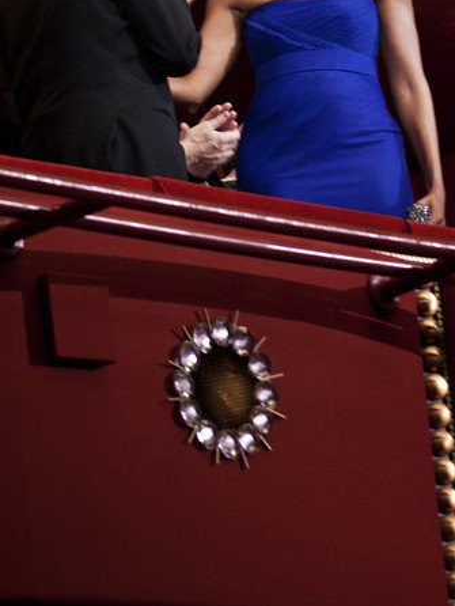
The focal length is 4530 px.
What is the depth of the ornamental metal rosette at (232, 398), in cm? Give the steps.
Endpoints: (222, 316), (222, 462)
Physical span ≈ 26.9 cm
Span in pixels = 462 - 316 = 146 px
Distance from the camera = focal length × physical span / span in pixels = 4530 × 26.9 / 146 = 834.6 cm
